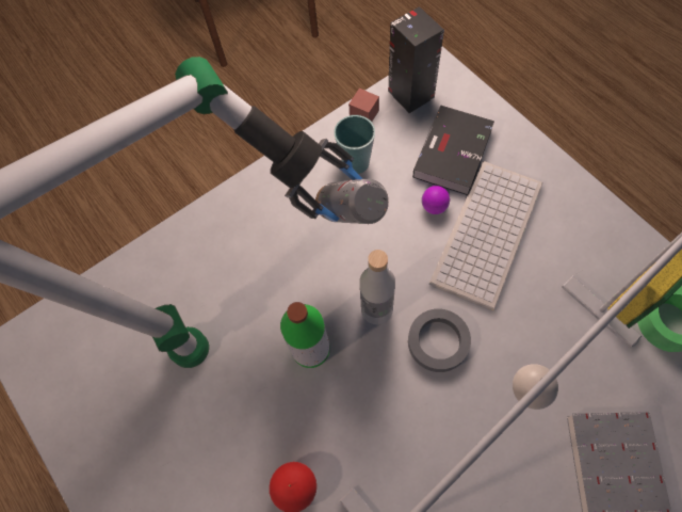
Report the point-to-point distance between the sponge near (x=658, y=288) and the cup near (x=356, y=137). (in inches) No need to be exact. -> 27
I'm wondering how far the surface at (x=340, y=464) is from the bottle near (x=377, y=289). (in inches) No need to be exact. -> 12
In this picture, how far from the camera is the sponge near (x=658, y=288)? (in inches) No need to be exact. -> 26
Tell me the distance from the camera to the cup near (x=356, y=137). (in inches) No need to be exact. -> 46
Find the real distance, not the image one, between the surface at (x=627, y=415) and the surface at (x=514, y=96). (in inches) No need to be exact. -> 57
